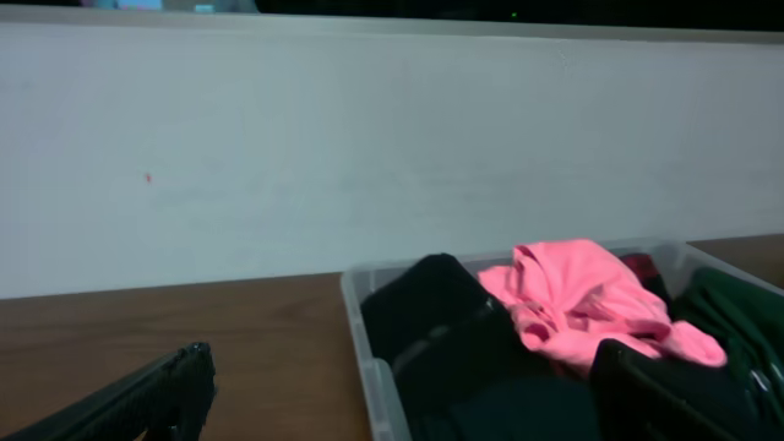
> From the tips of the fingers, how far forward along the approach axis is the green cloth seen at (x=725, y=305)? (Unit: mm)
Roughly 201 mm.
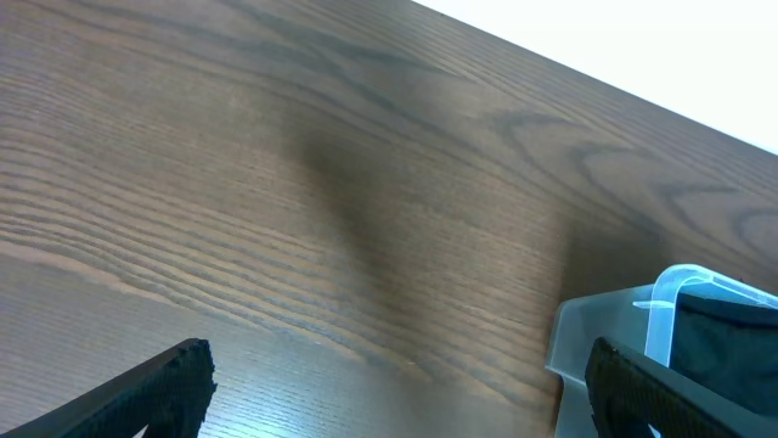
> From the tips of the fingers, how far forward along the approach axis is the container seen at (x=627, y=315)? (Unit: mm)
Roughly 140 mm.
